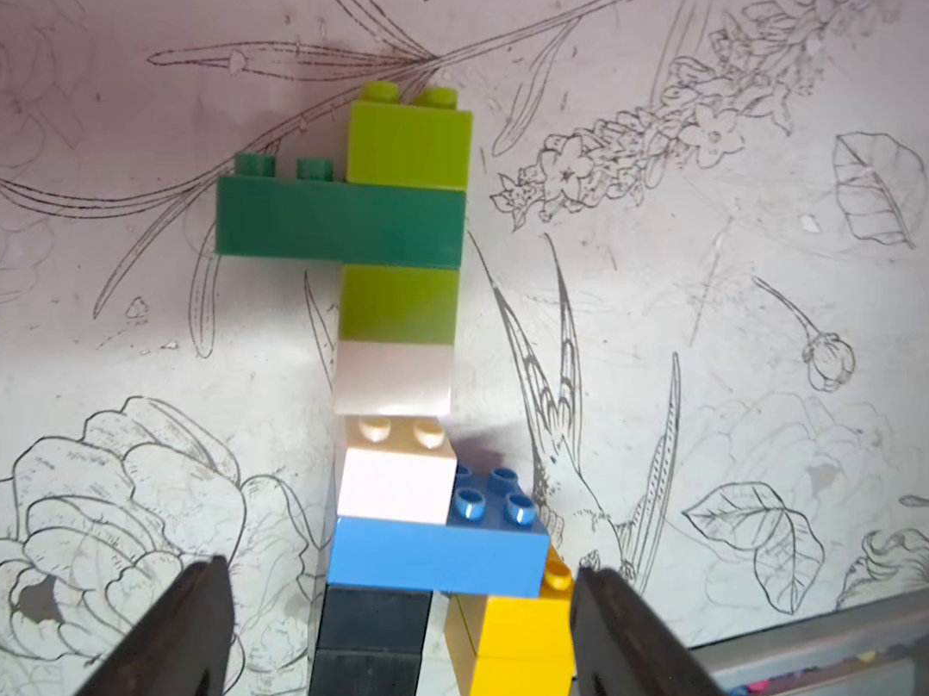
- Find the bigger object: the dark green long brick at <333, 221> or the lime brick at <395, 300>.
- The dark green long brick.
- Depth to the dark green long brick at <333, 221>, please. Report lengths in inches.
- 5.9 inches.
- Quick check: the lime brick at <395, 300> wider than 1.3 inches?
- No.
